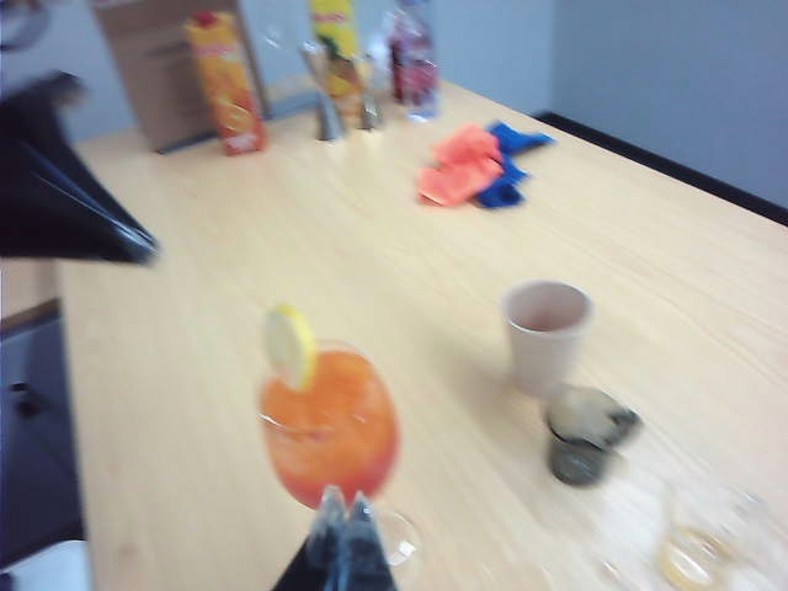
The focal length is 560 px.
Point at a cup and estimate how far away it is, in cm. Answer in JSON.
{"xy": [548, 313], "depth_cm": 51.7}
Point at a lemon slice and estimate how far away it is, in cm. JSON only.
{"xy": [291, 345], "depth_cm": 31.0}
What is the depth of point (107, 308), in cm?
72.7
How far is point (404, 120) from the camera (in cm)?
107.7
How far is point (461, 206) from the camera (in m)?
0.806
